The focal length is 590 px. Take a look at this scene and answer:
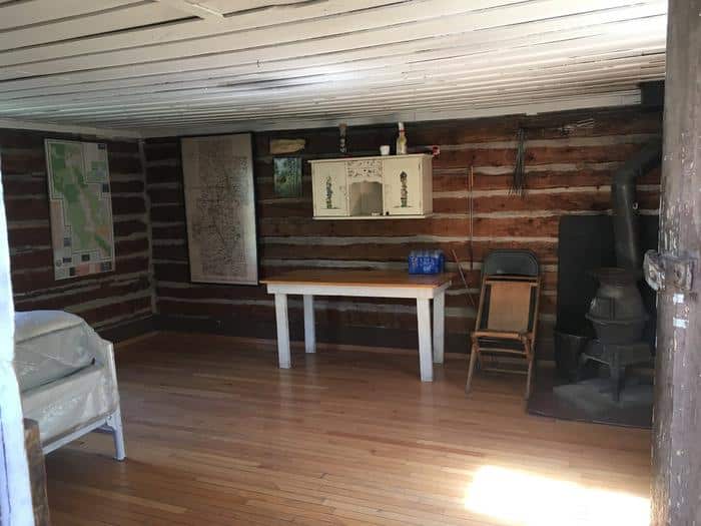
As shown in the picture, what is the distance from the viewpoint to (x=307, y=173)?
20.0 feet

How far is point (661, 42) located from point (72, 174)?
520 cm

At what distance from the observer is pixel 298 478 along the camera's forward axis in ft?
11.2

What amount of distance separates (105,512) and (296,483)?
3.35 ft

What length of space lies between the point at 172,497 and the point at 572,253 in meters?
3.77

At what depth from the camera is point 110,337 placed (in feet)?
20.8

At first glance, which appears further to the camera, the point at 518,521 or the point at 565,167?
the point at 565,167

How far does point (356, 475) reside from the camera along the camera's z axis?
11.3 feet

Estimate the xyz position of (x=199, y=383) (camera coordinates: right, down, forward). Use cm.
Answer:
(-132, 106, 518)

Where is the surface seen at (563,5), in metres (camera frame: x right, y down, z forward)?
(0.84, -1.02, 2.34)

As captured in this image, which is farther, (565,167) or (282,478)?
(565,167)

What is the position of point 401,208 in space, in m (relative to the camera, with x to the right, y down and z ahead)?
(0.46, -0.49, 5.33)

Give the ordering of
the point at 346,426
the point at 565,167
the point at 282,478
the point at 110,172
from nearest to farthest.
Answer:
the point at 282,478
the point at 346,426
the point at 565,167
the point at 110,172

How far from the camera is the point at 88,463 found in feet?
12.1

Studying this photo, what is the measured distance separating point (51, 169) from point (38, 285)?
110cm

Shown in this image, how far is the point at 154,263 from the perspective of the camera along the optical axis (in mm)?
6957

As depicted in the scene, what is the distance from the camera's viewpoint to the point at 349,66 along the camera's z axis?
11.0ft

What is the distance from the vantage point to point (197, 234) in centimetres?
662

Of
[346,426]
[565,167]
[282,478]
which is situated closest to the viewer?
[282,478]

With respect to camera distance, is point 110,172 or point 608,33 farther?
point 110,172

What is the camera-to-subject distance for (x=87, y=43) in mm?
2744

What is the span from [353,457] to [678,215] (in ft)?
8.41

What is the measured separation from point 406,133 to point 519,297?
6.17 feet
